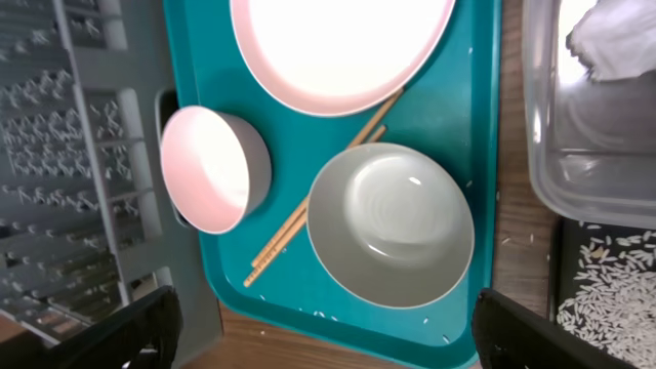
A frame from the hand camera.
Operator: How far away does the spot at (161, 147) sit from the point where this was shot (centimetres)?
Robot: 34.9 centimetres
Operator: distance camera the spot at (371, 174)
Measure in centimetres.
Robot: 26.8 centimetres
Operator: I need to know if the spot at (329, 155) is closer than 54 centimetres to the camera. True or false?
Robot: true
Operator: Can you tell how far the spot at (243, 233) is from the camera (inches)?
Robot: 14.4 inches
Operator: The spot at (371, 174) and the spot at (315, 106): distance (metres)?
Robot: 0.073 metres
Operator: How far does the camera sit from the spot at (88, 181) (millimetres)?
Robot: 488 millimetres
